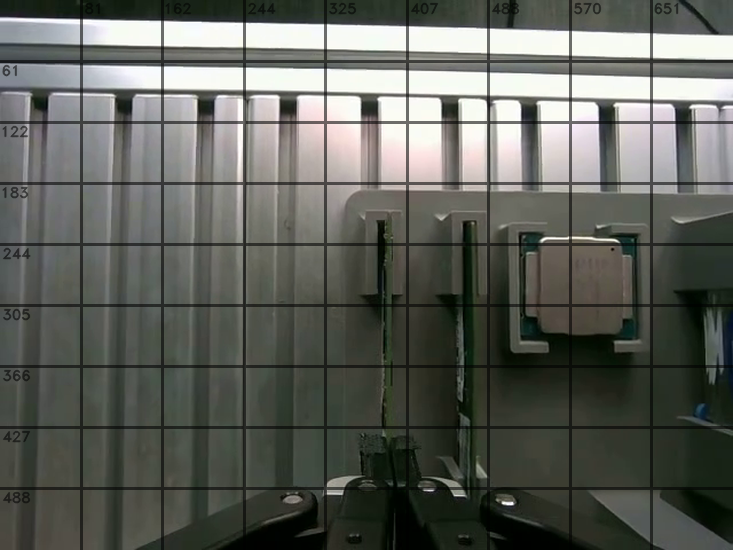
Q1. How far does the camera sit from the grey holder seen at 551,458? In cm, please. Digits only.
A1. 20.9

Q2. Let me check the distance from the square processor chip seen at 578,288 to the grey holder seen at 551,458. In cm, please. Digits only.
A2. 8.1

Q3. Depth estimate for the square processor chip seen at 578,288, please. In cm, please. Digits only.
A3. 19.8

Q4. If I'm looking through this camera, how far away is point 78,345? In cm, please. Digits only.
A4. 21.0

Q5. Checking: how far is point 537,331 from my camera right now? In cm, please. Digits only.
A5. 20.0

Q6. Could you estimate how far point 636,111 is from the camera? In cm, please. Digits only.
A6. 22.6

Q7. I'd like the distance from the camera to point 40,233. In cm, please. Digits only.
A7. 21.3

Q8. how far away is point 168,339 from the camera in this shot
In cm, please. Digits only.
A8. 21.2

